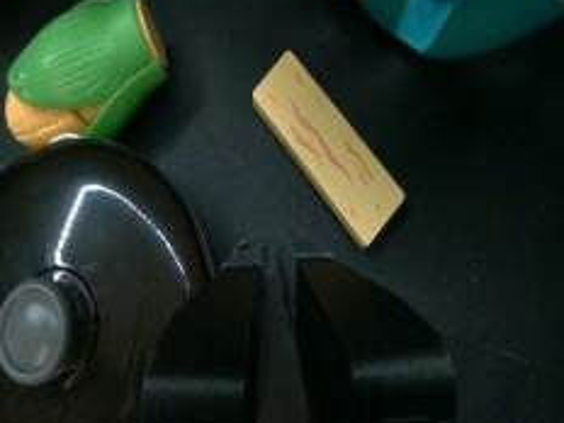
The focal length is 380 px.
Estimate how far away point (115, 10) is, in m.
0.16
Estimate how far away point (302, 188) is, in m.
0.17
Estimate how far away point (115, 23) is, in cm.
15.9
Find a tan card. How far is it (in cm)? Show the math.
Position in the image: (326, 144)
Opposite edges: (302, 168), (352, 130)
Size in pixels = √((352 - 302)² + (168 - 130)²) = 63 px
True size ≈ 2.6 cm
Depth = focal length × true size / size in pixels = 380 × 2.6 / 63 = 15.7 cm
